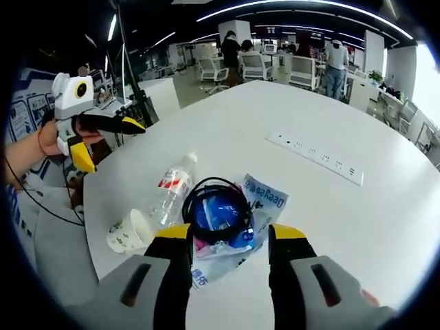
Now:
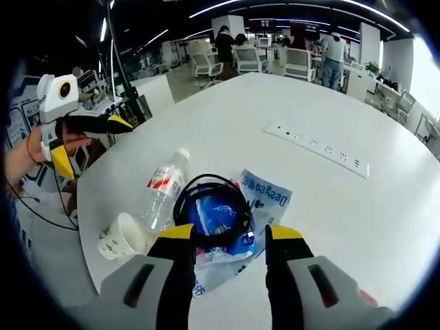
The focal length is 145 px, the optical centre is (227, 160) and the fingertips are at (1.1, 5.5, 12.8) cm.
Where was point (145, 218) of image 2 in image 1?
[155, 215]
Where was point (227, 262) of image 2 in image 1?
[229, 254]
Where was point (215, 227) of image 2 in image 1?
[219, 224]
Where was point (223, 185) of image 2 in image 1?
[227, 187]
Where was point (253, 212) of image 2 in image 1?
[253, 212]
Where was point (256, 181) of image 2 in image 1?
[256, 185]
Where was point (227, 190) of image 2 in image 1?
[231, 192]
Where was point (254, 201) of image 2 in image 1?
[255, 202]
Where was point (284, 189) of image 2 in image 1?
[282, 193]
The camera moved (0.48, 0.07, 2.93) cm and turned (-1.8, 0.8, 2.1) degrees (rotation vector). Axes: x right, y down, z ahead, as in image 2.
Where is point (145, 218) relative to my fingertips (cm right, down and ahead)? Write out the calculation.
In image 1: (155, 215)
Lens distortion: too large to triangulate
Depth by eye ≈ 18.7 cm
Right of the camera ≈ -12.9 cm
Down from the camera ≈ 9.3 cm
Offset = (right, down, depth) - fingertips = (-12.9, 9.3, 18.7) - (1.1, 5.5, 12.8) = (-14.0, 3.8, 5.9) cm
Would closing now pinch that exact spot? no
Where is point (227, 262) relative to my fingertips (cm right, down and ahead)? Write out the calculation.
In image 1: (229, 254)
Lens distortion: too large to triangulate
Depth by eye ≈ 16.0 cm
Right of the camera ≈ 0.0 cm
Down from the camera ≈ 13.8 cm
Offset = (right, down, depth) - fingertips = (0.0, 13.8, 16.0) - (1.1, 5.5, 12.8) = (-1.1, 8.3, 3.2) cm
Would closing now pinch that exact spot? no
